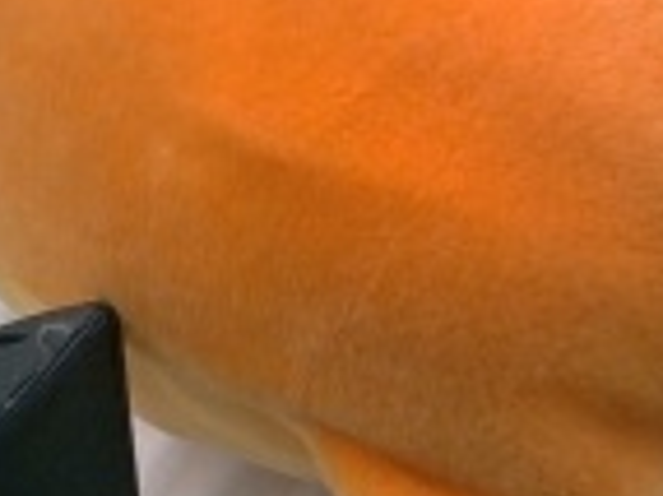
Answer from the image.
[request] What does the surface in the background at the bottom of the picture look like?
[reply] It looks like a plain, pale greyish-white surface, with only a little of it showing.
[request] distance from camera to the orange plush toy at pixel (405,132)?
[reply] ~74 millimetres.
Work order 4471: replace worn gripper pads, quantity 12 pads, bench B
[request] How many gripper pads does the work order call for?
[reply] The work order calls for 12 pads.
[request] Which of the point at (526,48) and the point at (16,122) is at the front, depth-wise?
[reply] The point at (526,48).
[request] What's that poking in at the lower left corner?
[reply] A dark gripper finger, probably the gripper's own
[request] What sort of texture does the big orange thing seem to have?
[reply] It looks soft and slightly fuzzy, like short-pile fabric.
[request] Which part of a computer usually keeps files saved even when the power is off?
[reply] The storage drive, such as an SSD or hard disk
